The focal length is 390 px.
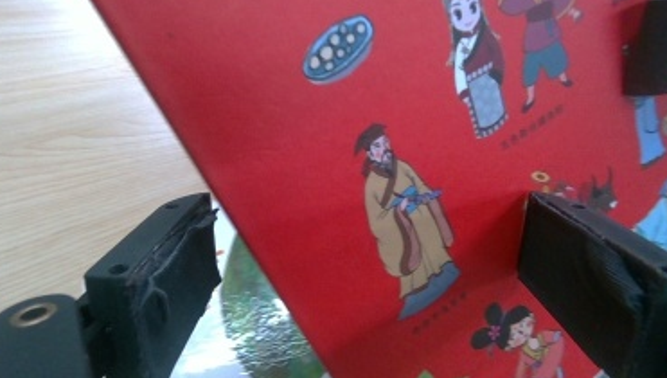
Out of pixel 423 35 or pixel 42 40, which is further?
pixel 42 40

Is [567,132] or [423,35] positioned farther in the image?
[567,132]

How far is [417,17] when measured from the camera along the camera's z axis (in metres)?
0.096

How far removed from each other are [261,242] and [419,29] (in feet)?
0.210

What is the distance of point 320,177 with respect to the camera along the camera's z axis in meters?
0.091

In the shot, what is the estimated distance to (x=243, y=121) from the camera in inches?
3.29

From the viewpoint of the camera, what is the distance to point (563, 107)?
4.66 inches

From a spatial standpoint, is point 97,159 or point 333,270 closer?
point 333,270

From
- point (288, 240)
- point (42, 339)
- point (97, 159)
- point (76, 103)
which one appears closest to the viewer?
point (42, 339)

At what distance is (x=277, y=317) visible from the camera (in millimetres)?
172

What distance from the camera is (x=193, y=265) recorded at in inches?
3.21

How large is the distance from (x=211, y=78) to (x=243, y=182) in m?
0.023

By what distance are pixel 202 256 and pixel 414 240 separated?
0.175ft

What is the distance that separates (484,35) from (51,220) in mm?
197

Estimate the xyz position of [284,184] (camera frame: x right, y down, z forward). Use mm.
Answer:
(-11, -1, 88)

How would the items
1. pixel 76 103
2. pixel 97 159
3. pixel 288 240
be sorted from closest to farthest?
pixel 288 240, pixel 97 159, pixel 76 103

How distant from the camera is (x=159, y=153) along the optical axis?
229mm

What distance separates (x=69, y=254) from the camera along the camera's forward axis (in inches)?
6.76

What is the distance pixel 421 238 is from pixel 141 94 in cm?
23.0

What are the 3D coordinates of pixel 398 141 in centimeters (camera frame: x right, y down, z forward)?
(1.6, -1.2, 9.9)

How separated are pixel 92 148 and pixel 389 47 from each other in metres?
0.192

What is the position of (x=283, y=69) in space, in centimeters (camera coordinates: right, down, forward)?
(-1.1, -2.6, 8.5)

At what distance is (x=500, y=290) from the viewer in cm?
10.7
